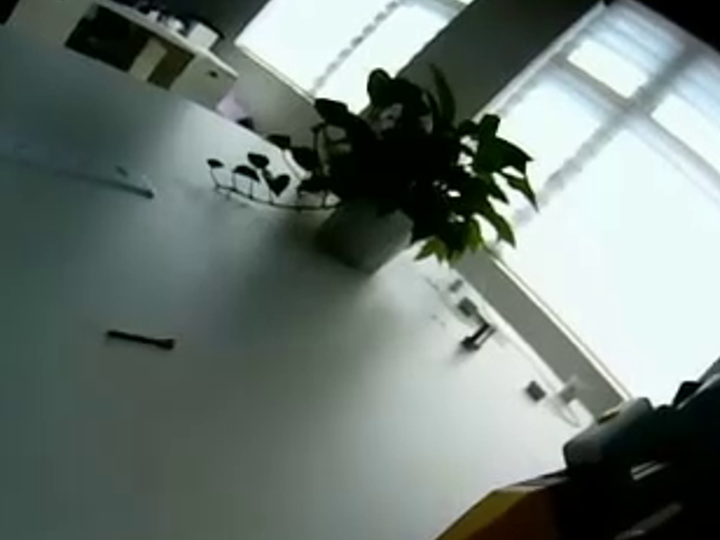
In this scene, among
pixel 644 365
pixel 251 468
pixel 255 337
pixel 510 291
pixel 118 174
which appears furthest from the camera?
pixel 510 291

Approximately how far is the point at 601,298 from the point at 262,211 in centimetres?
198.3

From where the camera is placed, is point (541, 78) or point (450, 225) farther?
point (541, 78)

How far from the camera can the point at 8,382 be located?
0.199 meters

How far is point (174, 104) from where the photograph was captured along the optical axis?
3.264 ft

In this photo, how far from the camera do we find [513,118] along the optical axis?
2608 millimetres

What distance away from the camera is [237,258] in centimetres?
53.6

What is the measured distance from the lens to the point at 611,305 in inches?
86.23

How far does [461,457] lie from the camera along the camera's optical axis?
20.01 inches

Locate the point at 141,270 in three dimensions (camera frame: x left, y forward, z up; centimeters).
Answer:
(17.6, 37.8, 0.7)

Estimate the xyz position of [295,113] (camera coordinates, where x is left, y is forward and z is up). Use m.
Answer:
(0.459, 3.439, 1.142)

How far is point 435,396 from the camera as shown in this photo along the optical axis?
61.4cm

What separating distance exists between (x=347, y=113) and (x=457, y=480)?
1.944ft

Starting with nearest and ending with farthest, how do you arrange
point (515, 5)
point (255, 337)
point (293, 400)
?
point (293, 400) < point (255, 337) < point (515, 5)

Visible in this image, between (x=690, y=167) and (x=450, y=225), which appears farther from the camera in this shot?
(x=690, y=167)

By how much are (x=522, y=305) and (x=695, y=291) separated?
88.3 cm

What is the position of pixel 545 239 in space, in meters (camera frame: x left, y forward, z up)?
(-0.931, 2.407, 0.184)

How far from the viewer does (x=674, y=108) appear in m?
2.184

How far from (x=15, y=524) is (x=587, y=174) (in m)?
2.645

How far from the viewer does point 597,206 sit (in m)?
2.311

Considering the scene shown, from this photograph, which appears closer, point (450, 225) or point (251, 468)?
point (251, 468)

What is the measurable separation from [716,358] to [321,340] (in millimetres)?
2214
